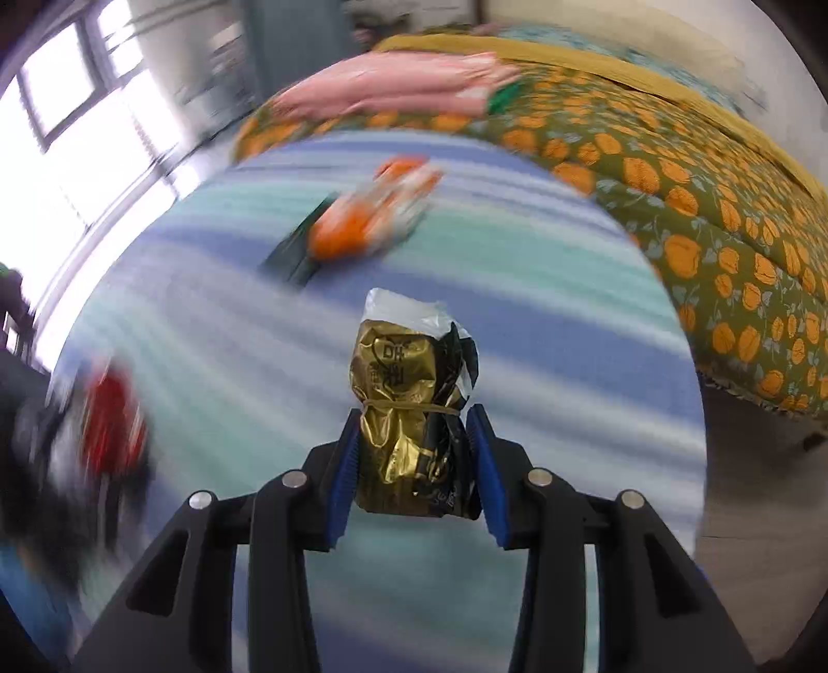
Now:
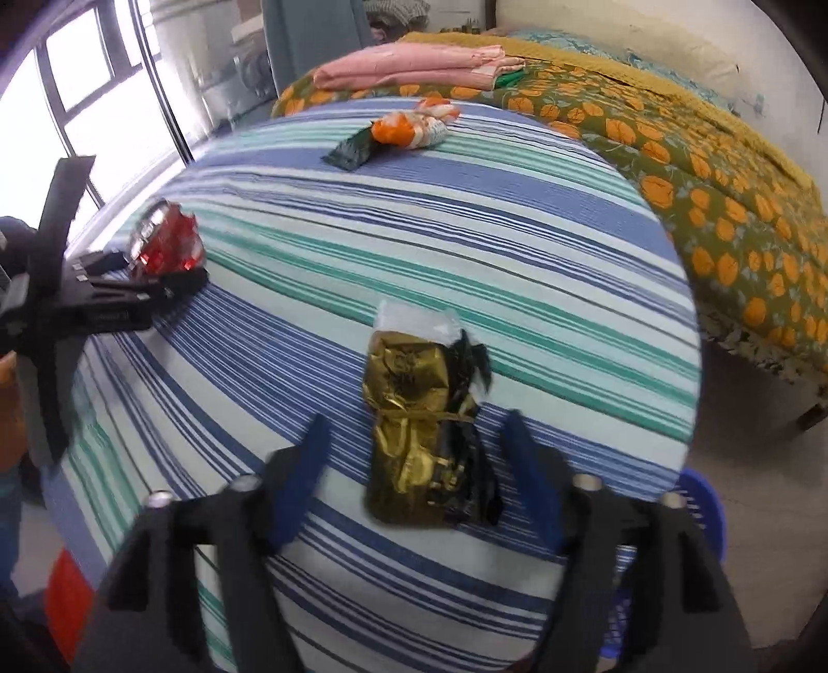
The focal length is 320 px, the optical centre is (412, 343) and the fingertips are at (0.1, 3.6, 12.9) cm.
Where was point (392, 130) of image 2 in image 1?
[337, 239]
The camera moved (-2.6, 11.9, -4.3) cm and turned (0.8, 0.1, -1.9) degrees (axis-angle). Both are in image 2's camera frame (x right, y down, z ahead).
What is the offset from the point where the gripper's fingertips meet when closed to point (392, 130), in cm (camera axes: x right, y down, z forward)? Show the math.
Match in image 1: (337, 239)
Lens distortion: too large to triangulate
Depth by eye ≈ 23.5 cm
Right of the camera ≈ -1.8 cm
Down from the camera ≈ -18.7 cm
From the fingertips = (right, down, depth) − fingertips = (-1.8, -18.7, 23.5) − (0.1, 3.6, 12.9) = (-1.9, -22.3, 10.6) cm
Between the fingers? no
